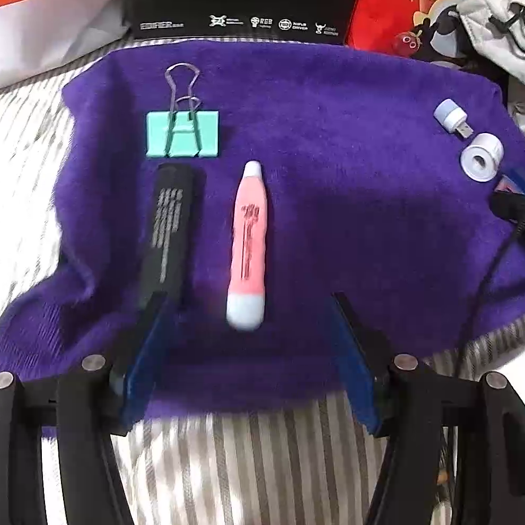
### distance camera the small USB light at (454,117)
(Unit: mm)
217 mm

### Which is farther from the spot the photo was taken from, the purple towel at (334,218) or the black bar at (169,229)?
the purple towel

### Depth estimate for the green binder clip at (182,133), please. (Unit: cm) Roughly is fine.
18 cm

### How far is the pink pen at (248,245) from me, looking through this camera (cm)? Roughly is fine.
15 cm

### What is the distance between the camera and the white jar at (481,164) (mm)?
197 mm

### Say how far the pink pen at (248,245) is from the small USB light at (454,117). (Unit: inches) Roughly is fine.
8 in

